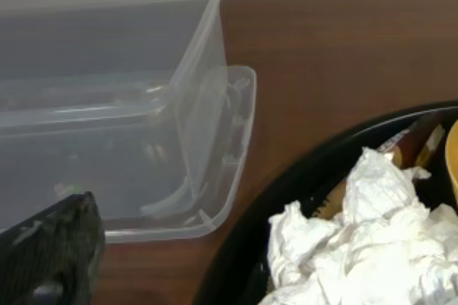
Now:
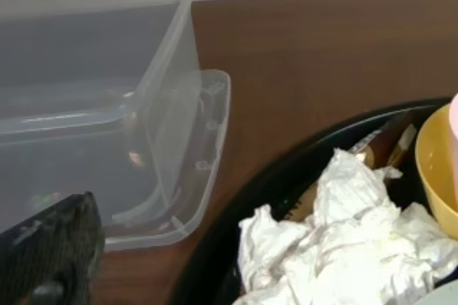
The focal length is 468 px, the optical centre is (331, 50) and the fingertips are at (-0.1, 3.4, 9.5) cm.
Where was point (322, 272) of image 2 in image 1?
[352, 271]
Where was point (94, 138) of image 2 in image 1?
[124, 131]
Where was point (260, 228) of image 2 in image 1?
[290, 224]
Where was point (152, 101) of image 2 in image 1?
[183, 95]
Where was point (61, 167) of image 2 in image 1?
[91, 159]
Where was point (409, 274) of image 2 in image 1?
[438, 275]
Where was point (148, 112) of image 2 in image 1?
[179, 106]
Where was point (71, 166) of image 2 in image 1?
[101, 157]
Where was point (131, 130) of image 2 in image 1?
[162, 123]
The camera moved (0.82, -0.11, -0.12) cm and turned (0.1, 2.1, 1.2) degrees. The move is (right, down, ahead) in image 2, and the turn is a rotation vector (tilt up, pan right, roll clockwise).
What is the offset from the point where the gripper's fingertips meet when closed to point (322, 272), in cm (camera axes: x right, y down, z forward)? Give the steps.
In image 1: (352, 271)
Lens distortion: small
Without the rotation = (352, 271) rotated by (-0.1, -2.1, -1.2) degrees = (339, 271)
Shift in x = 339 - 322 = 17 px
Pixels from centre = 339 - 331 = 8 px
Depth = (focal length * move right - pixels from centre * move ahead) / shift = (468 * 0.82 - 8 * (-0.12)) / 17 = (383.76 - (-0.96)) / 17 = 384.72 / 17 = 22.6 cm
Right of the camera = (x - centre x) * depth / focal length = (322 - 331) * 22.6 / 468 = -0.4 cm
Down from the camera = (y - centre y) * depth / focal length = (272 - 50) * 22.6 / 468 = 10.7 cm
Offset = (right, down, depth) - fingertips = (-0.4, 10.7, 22.6) - (-0.1, 3.4, 9.5) = (-0.3, 7.3, 13.1) cm
Between the fingers? no
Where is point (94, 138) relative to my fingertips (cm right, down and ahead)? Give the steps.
In image 1: (124, 131)
Lens distortion: small, but the point shifts too little to triangulate reliably
Depth ~ 25.2 cm
Right of the camera ~ -12.9 cm
Down from the camera ~ 4.8 cm
Offset = (right, down, depth) - fingertips = (-12.9, 4.8, 25.2) - (-0.1, 3.4, 9.5) = (-12.8, 1.4, 15.7) cm
Between the fingers? no
